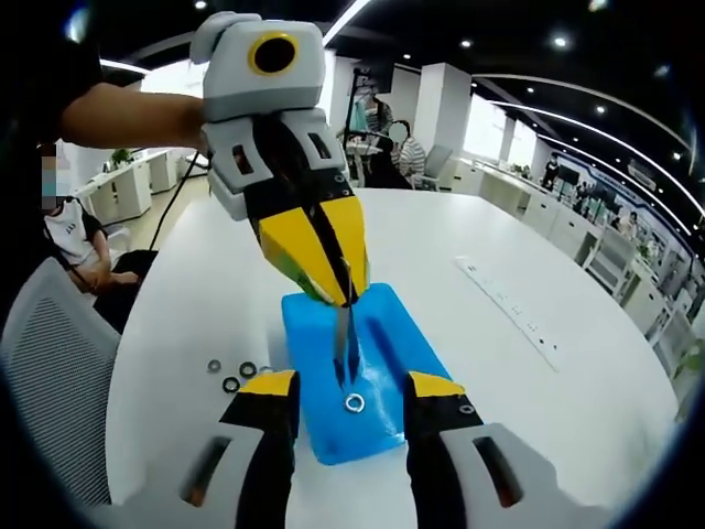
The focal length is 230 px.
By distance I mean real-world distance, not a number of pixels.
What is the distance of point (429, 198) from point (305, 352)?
719 millimetres

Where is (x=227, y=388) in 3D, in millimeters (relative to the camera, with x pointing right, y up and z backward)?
(-124, -117, -183)

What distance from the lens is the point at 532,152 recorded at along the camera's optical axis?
441.7 cm

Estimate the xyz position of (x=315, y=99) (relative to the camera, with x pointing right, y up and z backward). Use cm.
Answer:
(-2.6, 11.4, -12.4)

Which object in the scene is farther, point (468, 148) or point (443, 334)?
point (468, 148)

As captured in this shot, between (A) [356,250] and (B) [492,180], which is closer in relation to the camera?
(A) [356,250]

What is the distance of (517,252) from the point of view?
0.520 meters

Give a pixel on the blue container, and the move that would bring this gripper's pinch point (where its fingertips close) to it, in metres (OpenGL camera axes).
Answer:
(413, 343), offset (0.054, -0.010, -0.088)

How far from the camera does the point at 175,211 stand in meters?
2.209

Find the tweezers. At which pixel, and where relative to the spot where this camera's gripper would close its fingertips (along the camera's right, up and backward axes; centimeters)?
[343,331], offset (-0.9, 3.3, 1.7)

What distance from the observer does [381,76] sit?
129.7 cm

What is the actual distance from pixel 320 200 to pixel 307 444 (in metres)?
0.190

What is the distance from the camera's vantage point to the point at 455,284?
0.369 metres

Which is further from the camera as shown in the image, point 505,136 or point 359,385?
point 505,136

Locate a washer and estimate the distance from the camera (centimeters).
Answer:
(355, 403), 19.2 centimeters

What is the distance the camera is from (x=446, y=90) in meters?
2.935

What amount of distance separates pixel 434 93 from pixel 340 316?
14.921 feet

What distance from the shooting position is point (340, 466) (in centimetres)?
14.1

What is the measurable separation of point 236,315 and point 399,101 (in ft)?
15.966

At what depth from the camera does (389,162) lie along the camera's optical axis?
6.991ft
